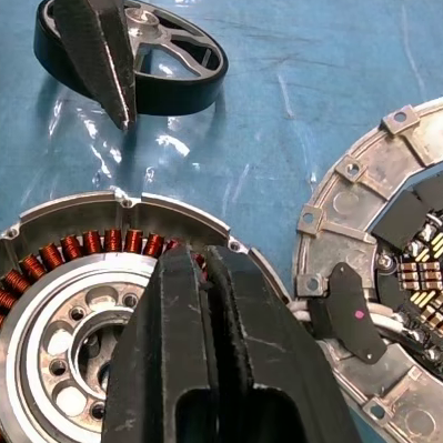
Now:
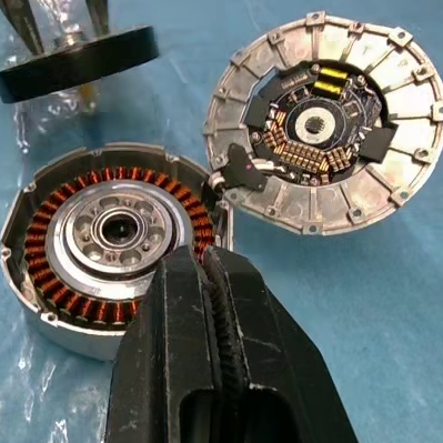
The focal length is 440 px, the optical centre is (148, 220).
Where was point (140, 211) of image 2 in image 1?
hidden
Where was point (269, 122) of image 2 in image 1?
[417, 246]
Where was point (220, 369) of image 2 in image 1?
on the gripper
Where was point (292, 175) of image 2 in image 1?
[432, 355]
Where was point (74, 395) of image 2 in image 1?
out of view
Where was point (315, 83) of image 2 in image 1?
out of view
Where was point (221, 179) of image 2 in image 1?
[305, 315]
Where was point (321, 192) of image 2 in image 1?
out of view
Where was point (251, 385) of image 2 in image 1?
on the gripper
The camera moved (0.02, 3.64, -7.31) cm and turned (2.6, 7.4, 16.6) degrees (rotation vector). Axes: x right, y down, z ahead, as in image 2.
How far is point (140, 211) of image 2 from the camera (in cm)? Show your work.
In image 1: hidden, so can't triangulate
Depth ~ 18.7 cm
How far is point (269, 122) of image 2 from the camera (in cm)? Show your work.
In image 1: (417, 246)
Lens distortion: small
Without the rotation = (417, 246) rotated by (-2.6, -7.4, -16.6) degrees = (344, 198)
Parallax in y = 198 - 122 = 76 px
Pixels from centre = 198 - 220 = -22 px
Depth = (focal length * move down - pixels from centre * move ahead) / parallax = (440 * 3.64 - (-22) * (-7.31)) / 76 = (1601.6 - 160.82) / 76 = 1440.78 / 76 = 19.0 cm
